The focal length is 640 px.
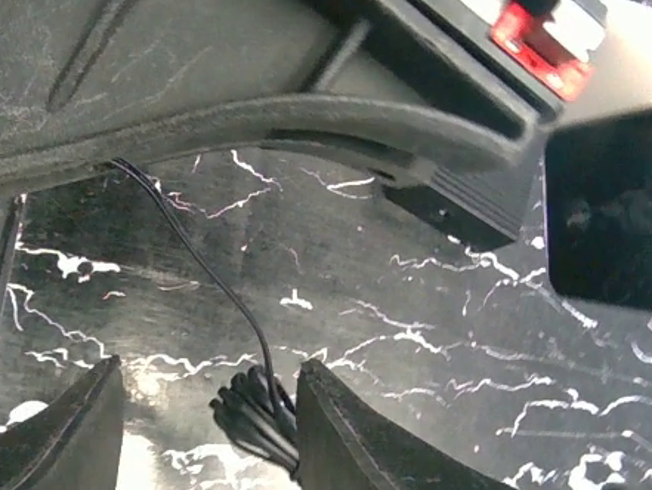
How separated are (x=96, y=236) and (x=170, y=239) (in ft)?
0.111

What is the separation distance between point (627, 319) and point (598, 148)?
11.71 inches

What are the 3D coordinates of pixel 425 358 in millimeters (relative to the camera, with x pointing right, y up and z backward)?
(49, -59, -339)

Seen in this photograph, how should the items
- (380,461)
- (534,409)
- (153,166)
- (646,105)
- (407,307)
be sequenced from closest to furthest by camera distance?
(380,461), (646,105), (153,166), (407,307), (534,409)

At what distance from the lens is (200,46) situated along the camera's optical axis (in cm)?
12.1

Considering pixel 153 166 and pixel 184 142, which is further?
pixel 153 166

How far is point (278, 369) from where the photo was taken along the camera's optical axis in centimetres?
29.8

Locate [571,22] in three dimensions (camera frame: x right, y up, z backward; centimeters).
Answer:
(4.0, 3.7, -11.8)

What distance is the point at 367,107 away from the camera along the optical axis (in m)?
0.119

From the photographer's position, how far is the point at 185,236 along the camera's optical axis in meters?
0.289

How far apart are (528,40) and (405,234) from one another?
23.3cm

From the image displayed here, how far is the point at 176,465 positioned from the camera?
0.264m

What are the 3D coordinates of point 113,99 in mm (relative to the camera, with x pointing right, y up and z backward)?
(-40, 27, -118)

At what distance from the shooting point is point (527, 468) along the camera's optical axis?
0.356 metres

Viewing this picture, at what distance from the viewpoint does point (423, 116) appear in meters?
0.120

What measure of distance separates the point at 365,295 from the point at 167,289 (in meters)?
0.103

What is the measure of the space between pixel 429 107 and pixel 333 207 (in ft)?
0.702

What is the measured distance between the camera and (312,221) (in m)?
0.326

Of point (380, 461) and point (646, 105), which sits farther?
point (646, 105)

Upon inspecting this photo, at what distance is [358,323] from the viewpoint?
32.5 centimetres

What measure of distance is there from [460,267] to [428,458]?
11.07 inches

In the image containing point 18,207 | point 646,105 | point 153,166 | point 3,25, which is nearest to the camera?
point 3,25

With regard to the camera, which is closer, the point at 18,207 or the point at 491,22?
the point at 491,22
